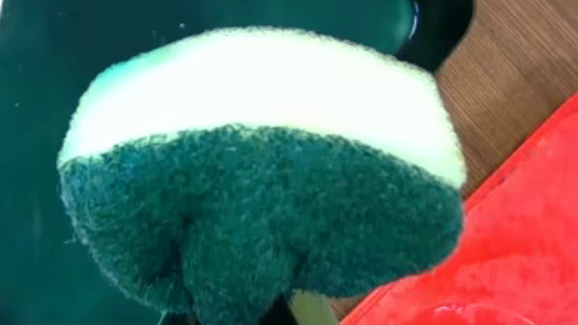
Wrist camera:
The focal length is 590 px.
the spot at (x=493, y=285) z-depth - 320 mm.
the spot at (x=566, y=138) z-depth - 331 mm.
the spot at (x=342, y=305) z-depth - 295 mm.
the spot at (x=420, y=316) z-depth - 309 mm.
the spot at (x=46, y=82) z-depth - 246 mm.
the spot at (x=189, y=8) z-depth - 264 mm.
